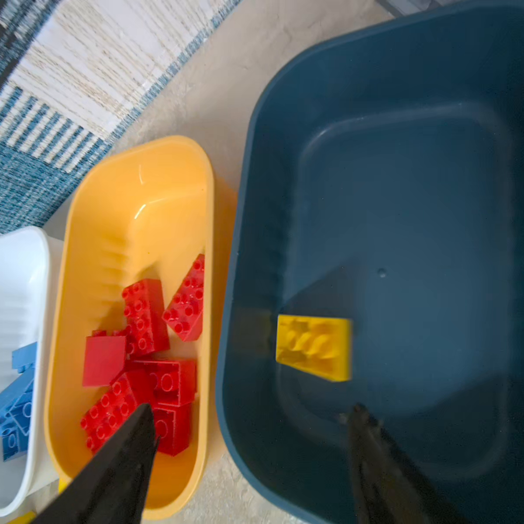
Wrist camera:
Which way should the wrist shift in the image, right or left, to go from hovering above the red lego located at (x=146, y=332) to hovering above the yellow lego located at (x=312, y=339)? Return JSON.
Answer: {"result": "right"}
If the goal is to get the white tub located at (x=12, y=288) nearer the photo's vertical midline, should I tap its right or left side? Return JSON.
Answer: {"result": "left"}
A gripper heading camera-left to come level with the yellow lego located at (x=312, y=339) halts here. Which error is this, overshot or stopped short? Return JSON.
Answer: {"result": "overshot"}
If this photo were printed on thin paper and viewed from the back against a light, which side would the red lego located at (x=146, y=332) be on, left or right? Return JSON.
Answer: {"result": "right"}
